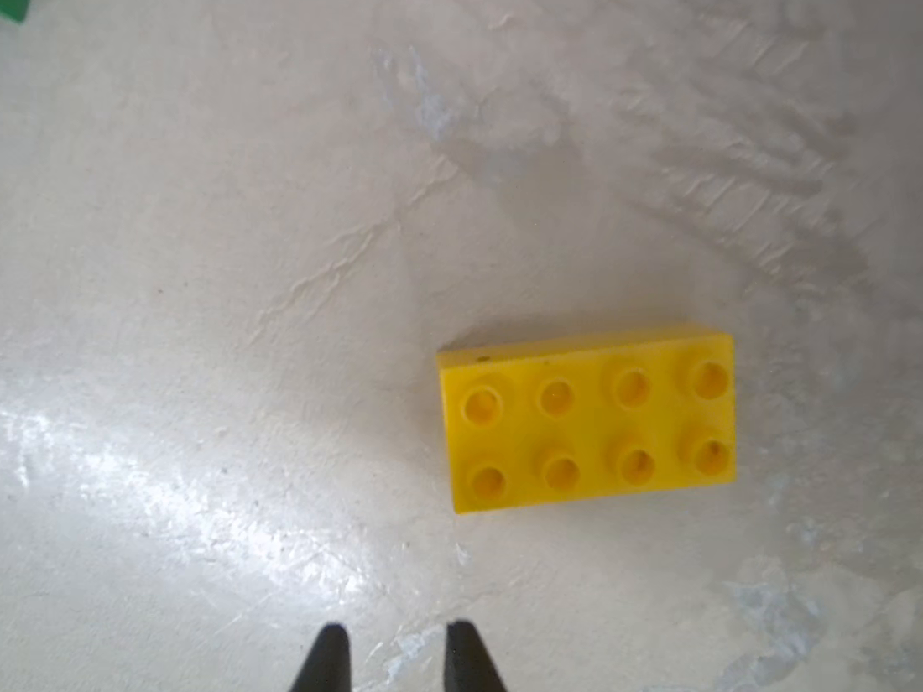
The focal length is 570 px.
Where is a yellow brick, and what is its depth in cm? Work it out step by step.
Pixel: (576, 418)
Endpoints: (446, 433), (733, 401)
Span in pixels = √((733 - 446)² + (433 - 401)²) = 289 px
True span ≈ 6.3 cm
Distance from the camera = focal length · true span / span in pixels = 570 · 6.3 / 289 = 12.4 cm
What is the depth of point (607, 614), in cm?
15.7
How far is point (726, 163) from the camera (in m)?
0.135
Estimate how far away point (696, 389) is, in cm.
12.4
